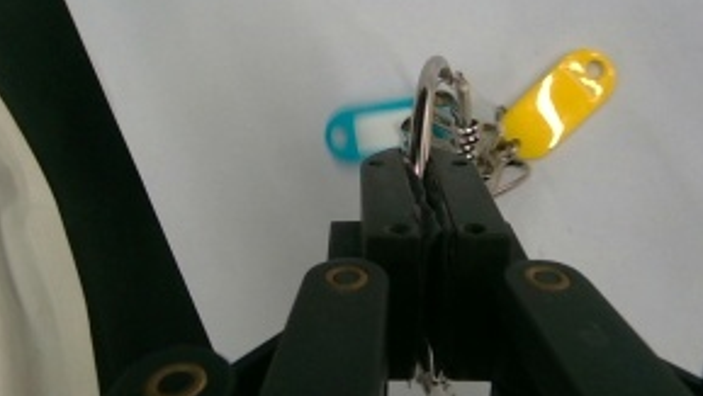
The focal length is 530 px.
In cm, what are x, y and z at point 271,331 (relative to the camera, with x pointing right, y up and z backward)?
(-3.3, -5.6, -22.6)

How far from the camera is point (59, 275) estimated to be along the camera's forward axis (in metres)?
0.30

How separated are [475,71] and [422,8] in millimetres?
33

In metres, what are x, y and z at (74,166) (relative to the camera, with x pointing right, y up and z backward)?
(-0.170, 0.020, -0.327)

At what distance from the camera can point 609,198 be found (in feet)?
0.62

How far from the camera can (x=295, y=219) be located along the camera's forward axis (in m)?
0.22

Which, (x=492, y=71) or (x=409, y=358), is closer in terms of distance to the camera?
(x=409, y=358)

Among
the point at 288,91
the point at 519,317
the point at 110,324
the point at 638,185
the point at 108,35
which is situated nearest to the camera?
the point at 519,317

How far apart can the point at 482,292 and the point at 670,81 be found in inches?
5.82

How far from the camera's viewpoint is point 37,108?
0.34 m

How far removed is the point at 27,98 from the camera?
0.34 metres

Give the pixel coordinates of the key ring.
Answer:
(434,115)

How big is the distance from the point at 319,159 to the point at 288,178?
0.053 feet

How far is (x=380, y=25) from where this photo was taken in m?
0.21

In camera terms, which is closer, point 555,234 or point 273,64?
point 555,234

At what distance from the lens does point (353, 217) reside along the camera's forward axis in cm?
21.5

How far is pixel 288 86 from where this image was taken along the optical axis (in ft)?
0.72

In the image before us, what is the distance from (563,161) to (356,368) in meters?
0.16
